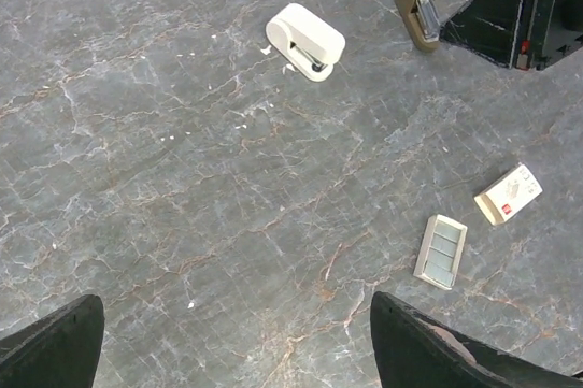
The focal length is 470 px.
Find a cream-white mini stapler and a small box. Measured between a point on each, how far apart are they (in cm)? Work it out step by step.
Cream-white mini stapler: at (304, 38), depth ≈ 37.4 cm
Small box: at (513, 190), depth ≈ 40.6 cm
Gap across the image ≈ 22.2 cm
Depth gap = 40.6 − 37.4 = 3.2 cm
Total distance = √(gap across the image² + depth gap²) = √(22.2² + 3.2²) = 22.4 cm
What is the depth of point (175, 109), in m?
0.37
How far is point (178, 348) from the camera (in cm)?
33.5
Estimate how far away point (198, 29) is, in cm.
39.0
